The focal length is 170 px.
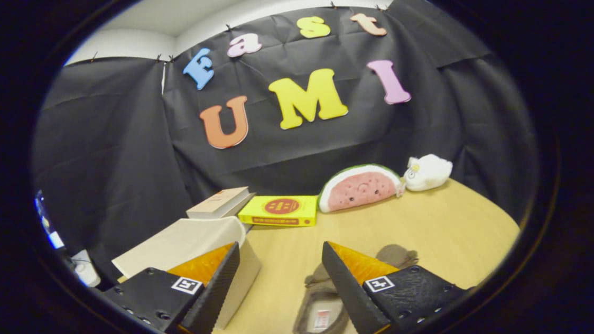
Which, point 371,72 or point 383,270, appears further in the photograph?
point 371,72

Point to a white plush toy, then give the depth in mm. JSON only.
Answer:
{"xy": [428, 172], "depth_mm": 462}

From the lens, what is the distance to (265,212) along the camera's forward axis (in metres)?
0.541

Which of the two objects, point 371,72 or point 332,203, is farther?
point 371,72

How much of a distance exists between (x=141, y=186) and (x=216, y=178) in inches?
19.94

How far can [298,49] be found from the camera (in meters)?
0.770

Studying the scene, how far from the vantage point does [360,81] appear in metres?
0.746

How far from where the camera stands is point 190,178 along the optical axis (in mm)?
991

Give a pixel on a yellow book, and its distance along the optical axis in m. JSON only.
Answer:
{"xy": [279, 211], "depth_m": 0.542}

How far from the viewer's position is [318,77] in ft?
2.588

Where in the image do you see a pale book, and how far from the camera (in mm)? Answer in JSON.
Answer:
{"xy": [220, 203], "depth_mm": 572}

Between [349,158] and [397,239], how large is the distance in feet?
1.881

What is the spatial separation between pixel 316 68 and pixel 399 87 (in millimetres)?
467

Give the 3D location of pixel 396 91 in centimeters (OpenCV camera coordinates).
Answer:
(53.7, -45.8, 70.0)

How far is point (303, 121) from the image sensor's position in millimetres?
854

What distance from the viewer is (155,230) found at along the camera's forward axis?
0.664m

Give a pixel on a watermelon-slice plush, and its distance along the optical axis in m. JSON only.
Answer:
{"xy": [360, 186], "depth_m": 0.529}

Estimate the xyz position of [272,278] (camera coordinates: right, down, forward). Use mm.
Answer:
(-48, 275, 286)

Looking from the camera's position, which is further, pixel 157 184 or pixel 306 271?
pixel 157 184

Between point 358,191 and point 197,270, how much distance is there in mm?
524

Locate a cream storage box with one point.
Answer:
[180,244]

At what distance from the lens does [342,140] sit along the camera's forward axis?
825mm

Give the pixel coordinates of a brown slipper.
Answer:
[320,312]
